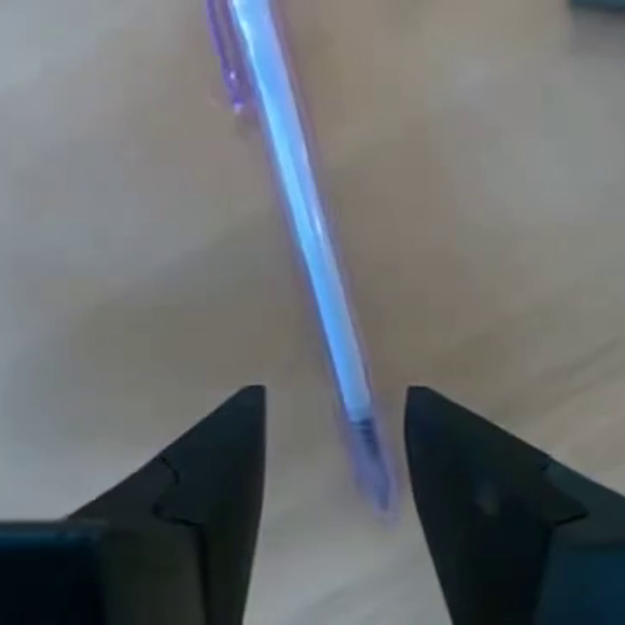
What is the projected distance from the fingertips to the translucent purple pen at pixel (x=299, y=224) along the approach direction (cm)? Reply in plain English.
Depth-wise, along the approach, the translucent purple pen at pixel (x=299, y=224) lies in front of the fingers by 1.8 centimeters.
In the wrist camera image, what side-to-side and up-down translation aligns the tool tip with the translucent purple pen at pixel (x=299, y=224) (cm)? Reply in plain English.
Aiming the tool tip at the translucent purple pen at pixel (x=299, y=224) without moving forward requires 0.9 centimeters left and 3.4 centimeters up.
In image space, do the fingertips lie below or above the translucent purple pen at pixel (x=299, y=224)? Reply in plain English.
The fingertips appear below the translucent purple pen at pixel (x=299, y=224) in the image.
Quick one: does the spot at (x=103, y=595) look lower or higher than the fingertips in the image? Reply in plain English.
The spot at (x=103, y=595) is lower in the image.
